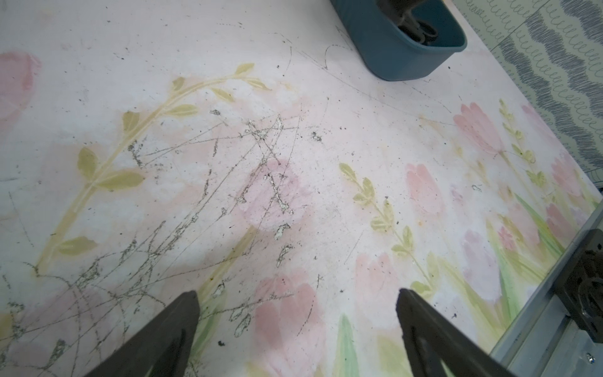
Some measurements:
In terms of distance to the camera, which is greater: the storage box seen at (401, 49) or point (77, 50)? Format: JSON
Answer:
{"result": "storage box seen at (401, 49)"}
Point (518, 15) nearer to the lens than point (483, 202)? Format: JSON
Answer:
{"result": false}
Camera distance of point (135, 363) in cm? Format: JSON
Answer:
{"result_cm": 6.1}
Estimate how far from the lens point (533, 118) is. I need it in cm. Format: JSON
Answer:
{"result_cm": 45.2}
